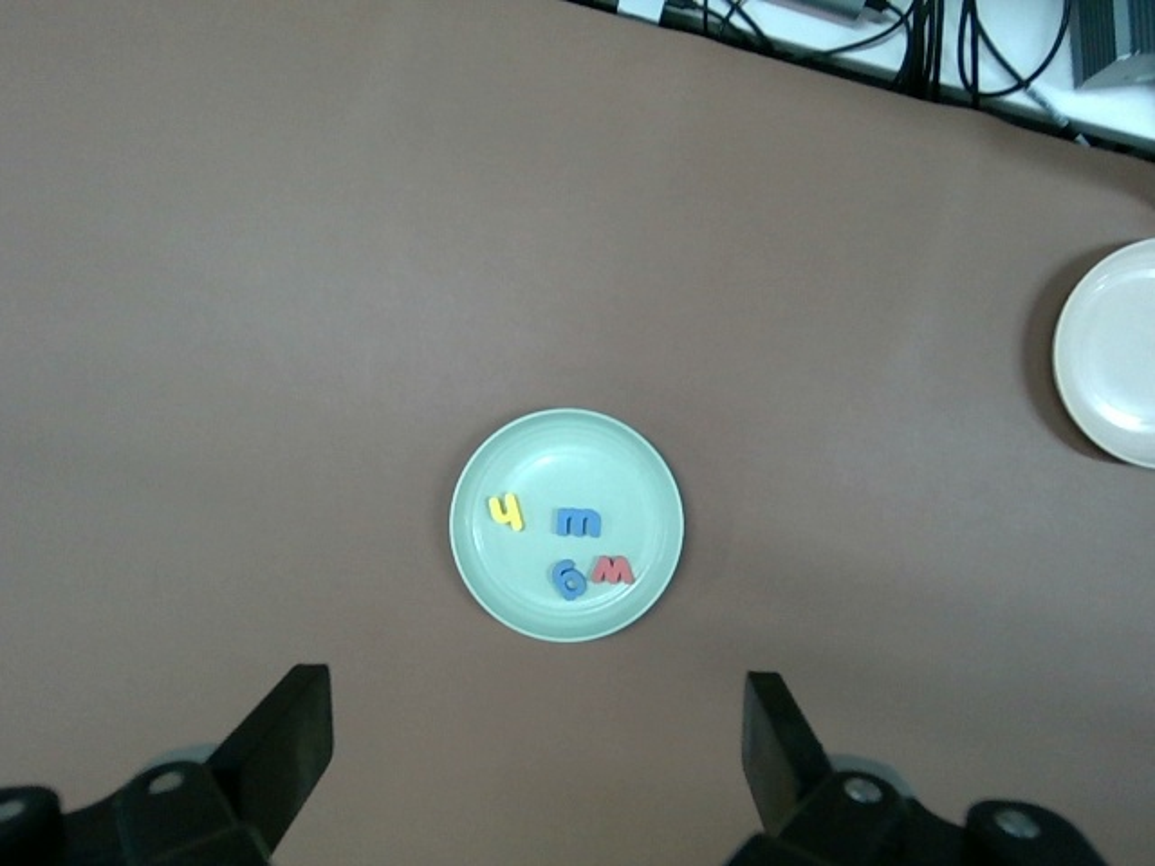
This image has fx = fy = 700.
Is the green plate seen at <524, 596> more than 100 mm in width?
yes
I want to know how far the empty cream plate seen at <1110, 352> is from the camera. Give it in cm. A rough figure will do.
~61 cm
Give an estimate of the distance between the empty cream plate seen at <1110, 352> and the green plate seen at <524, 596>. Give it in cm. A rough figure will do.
~56 cm
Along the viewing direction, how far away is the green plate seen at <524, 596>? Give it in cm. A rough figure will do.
~62 cm
